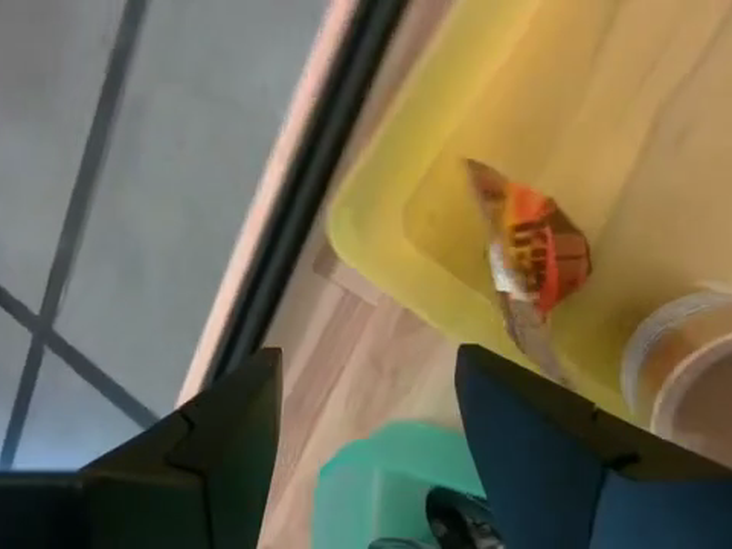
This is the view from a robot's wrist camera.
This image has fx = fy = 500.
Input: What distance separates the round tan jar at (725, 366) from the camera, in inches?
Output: It's about 4.8 inches away.
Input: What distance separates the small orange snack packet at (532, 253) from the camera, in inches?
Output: It's about 6.4 inches away.
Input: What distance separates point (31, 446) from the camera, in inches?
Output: It's about 62.5 inches away.
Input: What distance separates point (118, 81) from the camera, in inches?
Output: It's about 51.5 inches away.
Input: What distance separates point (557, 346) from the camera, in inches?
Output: It's about 9.5 inches away.
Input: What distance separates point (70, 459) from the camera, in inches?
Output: It's about 59.9 inches away.
